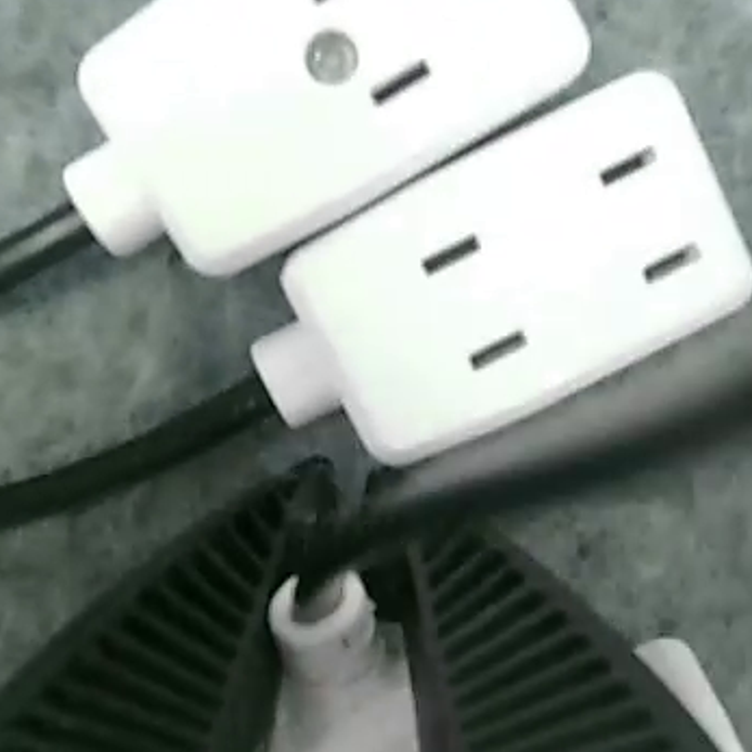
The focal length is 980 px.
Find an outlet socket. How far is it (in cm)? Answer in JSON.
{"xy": [512, 271], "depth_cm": 10.6}
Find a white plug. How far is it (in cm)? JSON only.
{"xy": [321, 651], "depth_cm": 10.6}
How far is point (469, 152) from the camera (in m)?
0.105
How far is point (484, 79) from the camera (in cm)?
10.2
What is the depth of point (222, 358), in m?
0.121
